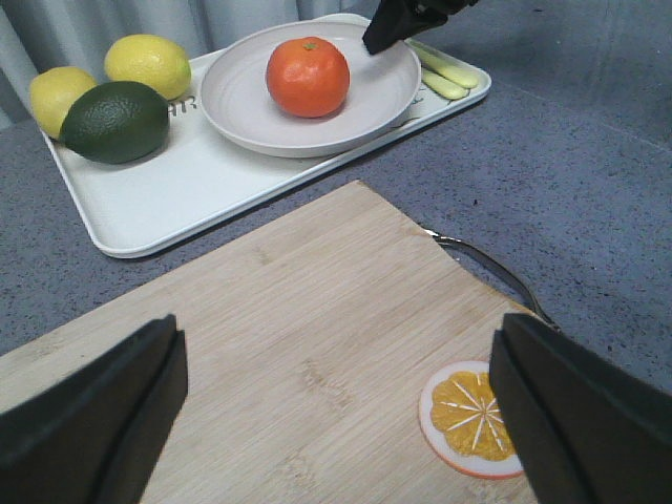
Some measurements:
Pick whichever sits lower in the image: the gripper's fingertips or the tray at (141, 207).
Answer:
In the image, the gripper's fingertips appear lower than the tray at (141, 207).
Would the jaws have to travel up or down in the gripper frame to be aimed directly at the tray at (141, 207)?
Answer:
For pointing at the tray at (141, 207), the required vertical shift in gripper coordinates is down.
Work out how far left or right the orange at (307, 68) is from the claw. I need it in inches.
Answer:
Roughly 0.8 inches to the left for the orange at (307, 68).
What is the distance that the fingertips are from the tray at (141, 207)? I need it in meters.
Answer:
I'd put it at 0.323 meters.
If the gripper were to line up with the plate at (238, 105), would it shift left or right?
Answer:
Easy: left.
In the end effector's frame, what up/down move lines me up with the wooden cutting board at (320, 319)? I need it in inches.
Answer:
In the tool frame, the vertical correction needed to align with the wooden cutting board at (320, 319) is 3.1 inches down.
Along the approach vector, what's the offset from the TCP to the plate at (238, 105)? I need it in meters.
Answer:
The plate at (238, 105) is 0.421 meters ahead.
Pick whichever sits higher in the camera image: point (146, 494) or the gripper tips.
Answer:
The gripper tips are higher in the camera image.
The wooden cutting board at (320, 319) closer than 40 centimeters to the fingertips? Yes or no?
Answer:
yes
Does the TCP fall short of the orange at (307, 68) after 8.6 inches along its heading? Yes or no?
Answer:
yes
